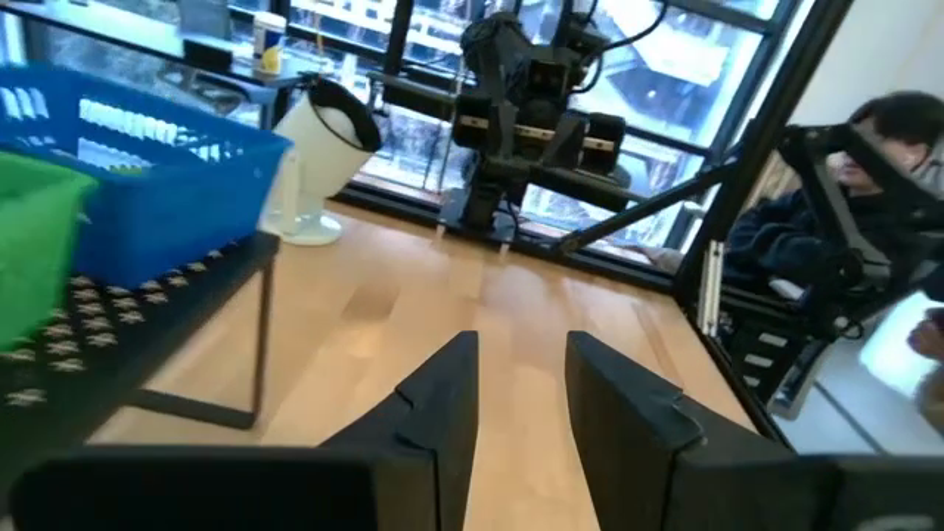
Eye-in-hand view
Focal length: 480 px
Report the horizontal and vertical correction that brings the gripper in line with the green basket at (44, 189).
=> To face the green basket at (44, 189) head-on, the hand should translate 0.155 m left and 0.027 m up.
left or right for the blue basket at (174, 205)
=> To line up with the blue basket at (174, 205), the gripper must shift left.
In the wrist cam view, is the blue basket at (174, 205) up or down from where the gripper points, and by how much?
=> Looking through the wrist camera, the vertical separation between the gripper's forward line and the blue basket at (174, 205) is 0.013 m up.
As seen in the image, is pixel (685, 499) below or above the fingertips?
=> In the image, pixel (685, 499) is below the fingertips.
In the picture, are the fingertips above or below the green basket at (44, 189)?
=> In the picture, the fingertips are below the green basket at (44, 189).
